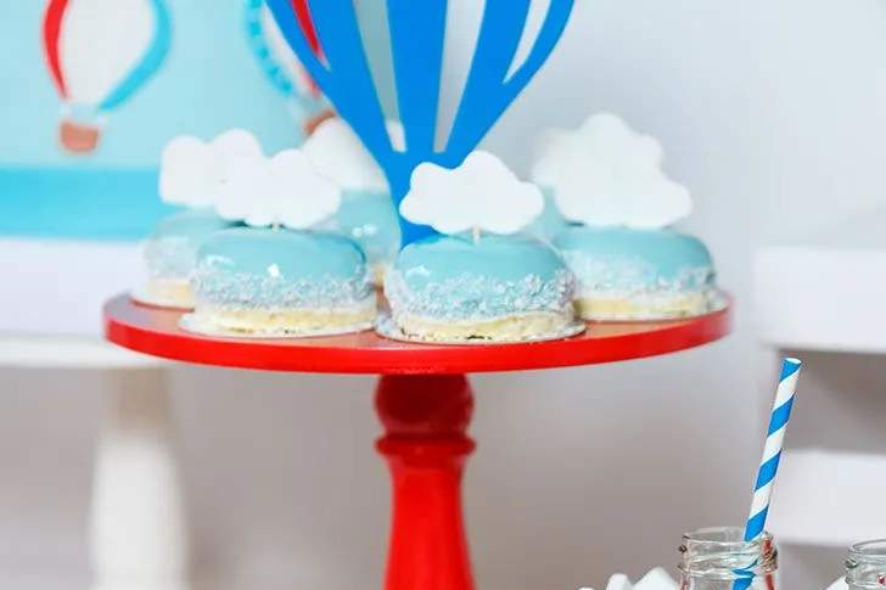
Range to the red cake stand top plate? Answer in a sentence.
The red cake stand top plate is at a depth of 1.53 meters.
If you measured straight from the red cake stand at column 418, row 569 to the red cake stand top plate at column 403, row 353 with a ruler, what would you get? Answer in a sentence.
The vector from the red cake stand at column 418, row 569 to the red cake stand top plate at column 403, row 353 has a length of 0.15 meters.
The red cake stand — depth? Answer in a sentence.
Seen from the camera, the red cake stand lies at a depth of 1.65 meters.
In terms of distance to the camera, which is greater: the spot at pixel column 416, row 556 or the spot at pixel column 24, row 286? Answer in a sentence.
Of the spot at pixel column 416, row 556 and the spot at pixel column 24, row 286, the one farther from the camera is the spot at pixel column 24, row 286.
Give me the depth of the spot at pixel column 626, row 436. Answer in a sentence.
Relative to the camera, the spot at pixel column 626, row 436 sits at a depth of 2.20 meters.
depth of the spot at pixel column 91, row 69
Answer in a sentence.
From where the picture was taken, the spot at pixel column 91, row 69 is about 2.04 meters away.
